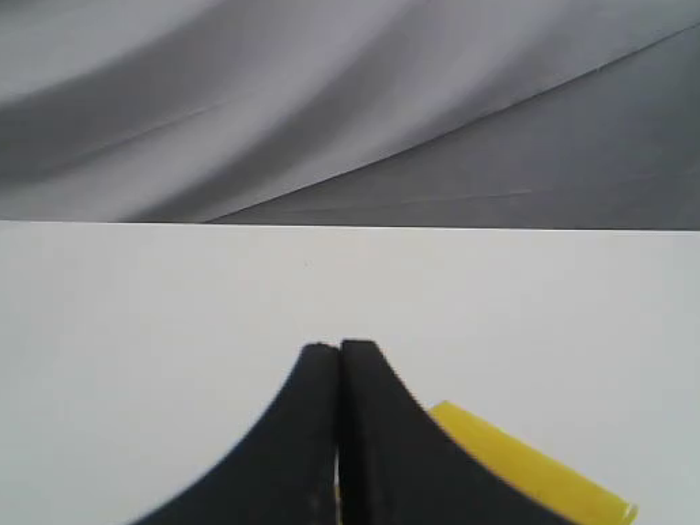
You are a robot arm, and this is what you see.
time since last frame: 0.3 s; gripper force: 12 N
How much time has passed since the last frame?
0.3 s
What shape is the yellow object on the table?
Long and block-like
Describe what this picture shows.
Dark gripper fingers reach over a white surface toward a yellow object, with draped grey fabric in the background.
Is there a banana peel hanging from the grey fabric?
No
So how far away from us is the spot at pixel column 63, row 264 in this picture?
467 mm
